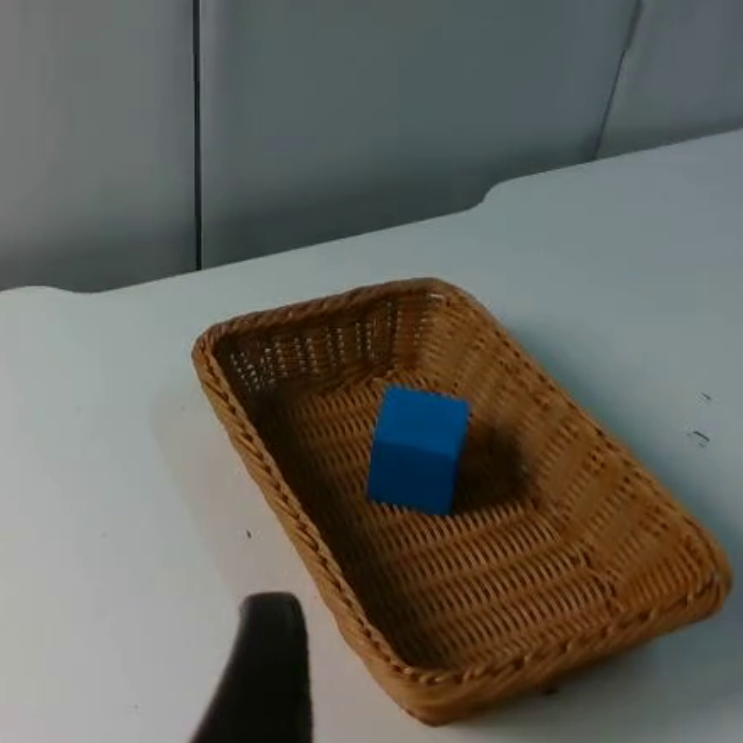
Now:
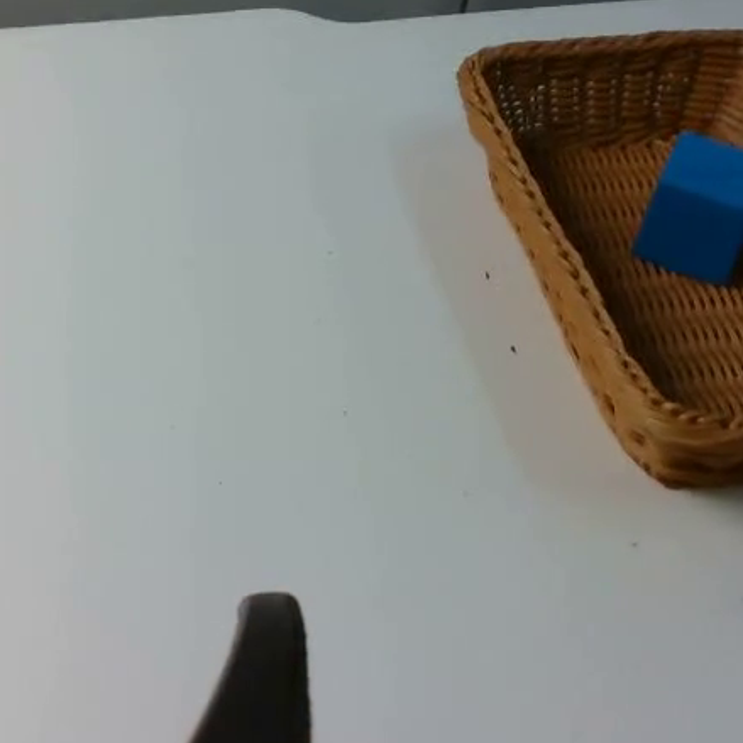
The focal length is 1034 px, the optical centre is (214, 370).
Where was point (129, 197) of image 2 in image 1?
out of view
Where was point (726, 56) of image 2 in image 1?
[418, 301]
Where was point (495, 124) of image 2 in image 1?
[229, 402]
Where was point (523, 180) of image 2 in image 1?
[260, 455]
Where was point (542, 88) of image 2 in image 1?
[269, 351]
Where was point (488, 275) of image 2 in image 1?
[249, 533]
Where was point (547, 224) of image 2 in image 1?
[285, 497]
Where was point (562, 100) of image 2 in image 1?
[288, 358]
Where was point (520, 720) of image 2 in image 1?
out of view
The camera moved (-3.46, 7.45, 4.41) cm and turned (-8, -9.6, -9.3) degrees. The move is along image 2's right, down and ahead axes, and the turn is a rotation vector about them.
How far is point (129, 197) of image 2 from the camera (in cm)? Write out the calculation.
In image 1: out of view, so can't triangulate
Depth by eye ≈ 61.3 cm
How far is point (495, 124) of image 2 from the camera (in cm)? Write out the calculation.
In image 1: (229, 402)
Lens distortion: small
Without the rotation = (229, 402) rotated by (8, 9.6, 9.3) degrees = (411, 273)
Disparity in y = 273 - 124 = 149 px
Pixels from centre = 273 - 370 = -97 px
Depth = (focal length · move down - pixels from centre · move ahead) / disparity = (1034 · 7.45 - (-97) · 4.41) / 149 = (7703.3 - (-427.77)) / 149 = 8131.07 / 149 = 54.6 cm
